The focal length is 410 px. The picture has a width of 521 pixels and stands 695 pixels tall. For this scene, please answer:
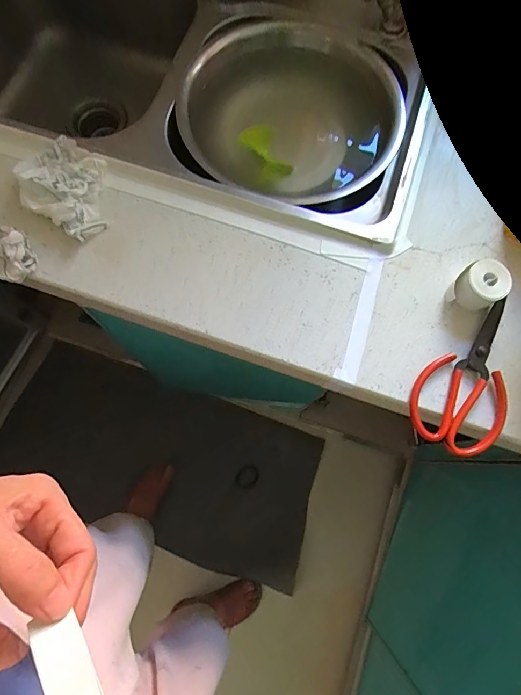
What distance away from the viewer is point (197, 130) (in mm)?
584

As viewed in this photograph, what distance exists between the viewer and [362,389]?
455 mm

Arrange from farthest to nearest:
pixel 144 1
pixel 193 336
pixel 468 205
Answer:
pixel 144 1 → pixel 468 205 → pixel 193 336

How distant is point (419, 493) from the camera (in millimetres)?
1174

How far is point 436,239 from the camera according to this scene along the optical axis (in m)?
0.50

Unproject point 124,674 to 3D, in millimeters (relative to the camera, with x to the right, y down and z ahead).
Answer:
(-106, 253, 316)

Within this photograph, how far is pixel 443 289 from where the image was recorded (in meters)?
0.48

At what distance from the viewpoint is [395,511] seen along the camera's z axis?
107.5cm

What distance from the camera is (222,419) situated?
48.96 inches

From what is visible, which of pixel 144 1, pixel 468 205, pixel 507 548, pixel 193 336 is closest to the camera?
pixel 193 336

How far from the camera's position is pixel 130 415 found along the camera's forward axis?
1.24m

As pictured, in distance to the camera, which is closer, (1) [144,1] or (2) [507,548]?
(1) [144,1]

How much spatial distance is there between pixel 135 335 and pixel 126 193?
75.6 centimetres

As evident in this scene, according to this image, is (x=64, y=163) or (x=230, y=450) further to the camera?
(x=230, y=450)

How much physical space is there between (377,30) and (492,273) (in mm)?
422

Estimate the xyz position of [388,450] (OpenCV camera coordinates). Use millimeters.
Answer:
(338, 273, 1081)

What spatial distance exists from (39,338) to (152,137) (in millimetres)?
871

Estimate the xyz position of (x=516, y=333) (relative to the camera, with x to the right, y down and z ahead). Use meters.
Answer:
(0.293, -0.016, 0.467)

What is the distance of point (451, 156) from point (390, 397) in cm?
33.7

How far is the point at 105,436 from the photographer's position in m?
1.22

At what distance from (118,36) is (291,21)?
0.40m

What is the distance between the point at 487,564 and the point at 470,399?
0.88 m
